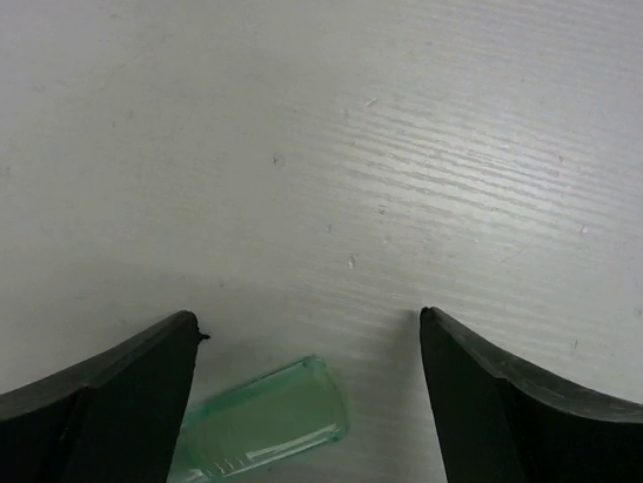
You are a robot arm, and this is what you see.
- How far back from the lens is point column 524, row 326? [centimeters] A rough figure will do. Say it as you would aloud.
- Fifteen centimetres.
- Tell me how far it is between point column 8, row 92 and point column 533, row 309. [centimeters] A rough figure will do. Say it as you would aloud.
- Nineteen centimetres.
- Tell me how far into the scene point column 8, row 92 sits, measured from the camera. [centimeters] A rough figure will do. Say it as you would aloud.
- Fifteen centimetres.
